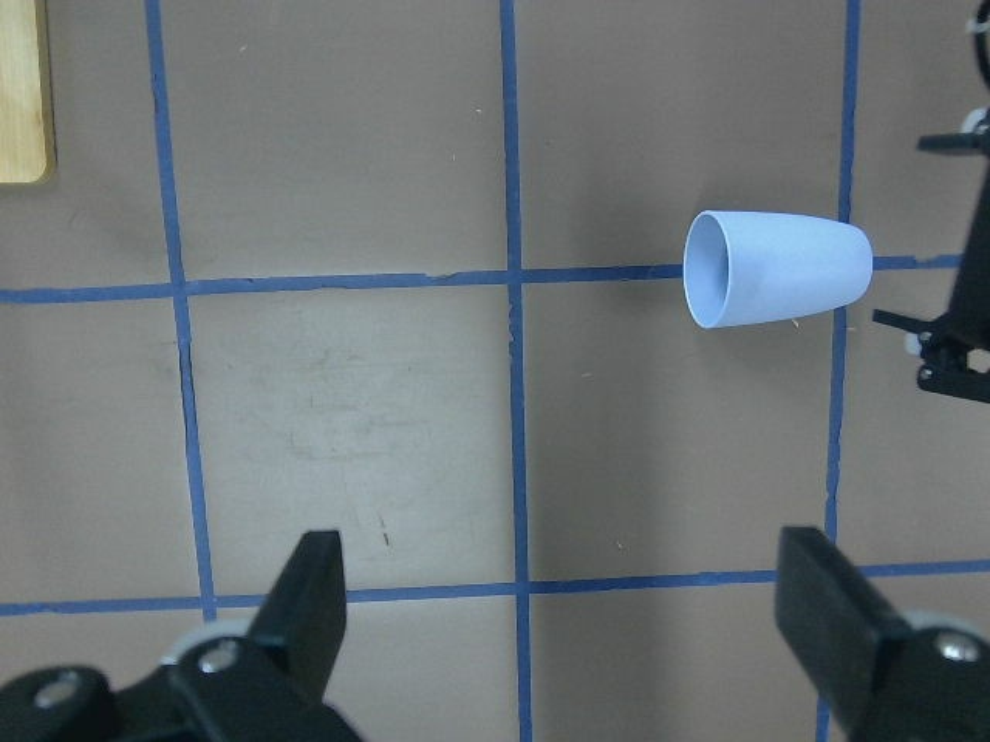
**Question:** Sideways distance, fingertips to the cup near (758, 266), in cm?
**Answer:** 13.7 cm right

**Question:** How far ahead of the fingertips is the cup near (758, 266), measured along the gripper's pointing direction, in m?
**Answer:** About 0.305 m

